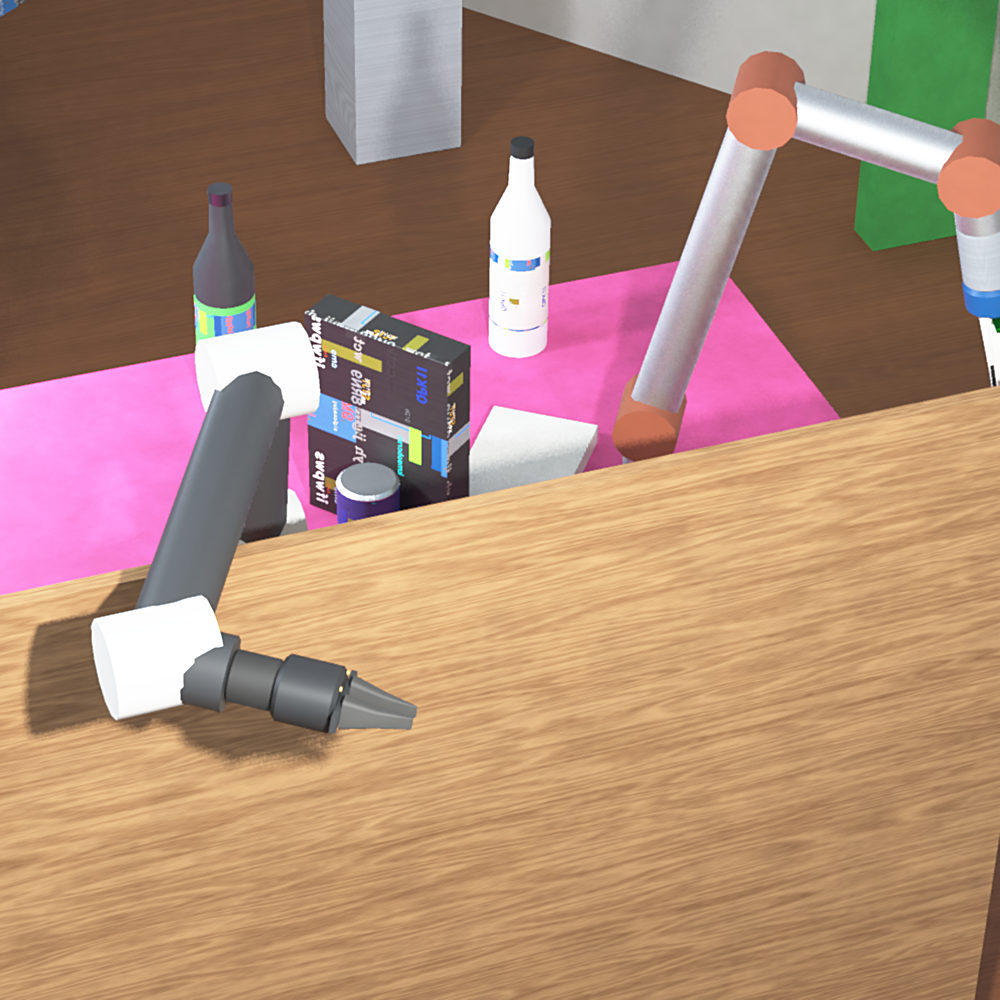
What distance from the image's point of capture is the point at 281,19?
6584 millimetres

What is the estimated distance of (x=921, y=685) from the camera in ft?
11.66

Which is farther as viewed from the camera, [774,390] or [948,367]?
[948,367]

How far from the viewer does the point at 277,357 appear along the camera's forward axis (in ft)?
10.46

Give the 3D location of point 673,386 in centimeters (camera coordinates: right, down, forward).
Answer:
(20.1, -13.1, 357.8)

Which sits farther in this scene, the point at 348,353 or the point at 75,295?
the point at 75,295

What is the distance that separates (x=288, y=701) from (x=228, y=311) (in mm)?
1058

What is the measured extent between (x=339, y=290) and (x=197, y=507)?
274.2 cm

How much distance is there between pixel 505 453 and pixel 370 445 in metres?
0.23

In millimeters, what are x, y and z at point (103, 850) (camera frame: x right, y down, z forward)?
(-417, 369, 3251)

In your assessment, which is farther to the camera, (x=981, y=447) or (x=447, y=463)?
(x=447, y=463)

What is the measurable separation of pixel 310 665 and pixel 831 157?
11.346 feet

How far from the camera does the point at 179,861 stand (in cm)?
329.9

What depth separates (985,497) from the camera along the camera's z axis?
11.199 ft

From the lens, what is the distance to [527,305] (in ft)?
13.08

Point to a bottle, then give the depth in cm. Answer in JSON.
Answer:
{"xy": [519, 261], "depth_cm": 394.4}

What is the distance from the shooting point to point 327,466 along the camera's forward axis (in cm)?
371.7

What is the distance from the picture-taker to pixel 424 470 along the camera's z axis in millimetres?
3630
